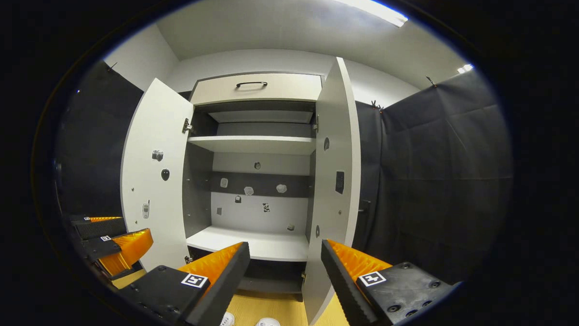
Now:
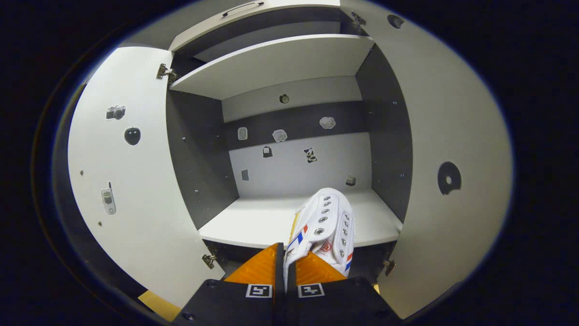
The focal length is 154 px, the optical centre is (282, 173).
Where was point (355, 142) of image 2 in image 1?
[297, 203]
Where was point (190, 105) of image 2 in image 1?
[195, 154]
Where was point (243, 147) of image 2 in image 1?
[222, 192]
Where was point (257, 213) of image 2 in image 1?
[224, 237]
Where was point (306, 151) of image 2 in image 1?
[264, 204]
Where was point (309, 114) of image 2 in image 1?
[271, 180]
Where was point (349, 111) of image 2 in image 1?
[297, 183]
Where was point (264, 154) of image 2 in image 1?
[236, 200]
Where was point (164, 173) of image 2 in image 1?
[176, 201]
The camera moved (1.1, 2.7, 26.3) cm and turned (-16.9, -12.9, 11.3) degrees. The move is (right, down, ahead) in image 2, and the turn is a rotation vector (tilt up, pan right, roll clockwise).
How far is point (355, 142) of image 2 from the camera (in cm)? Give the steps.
Same point in image 1: (297, 203)
Lens distortion: too large to triangulate
Depth by eye ≈ 45.1 cm
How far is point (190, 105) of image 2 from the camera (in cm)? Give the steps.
Same point in image 1: (195, 154)
Lens distortion: too large to triangulate
Depth by eye ≈ 35.0 cm
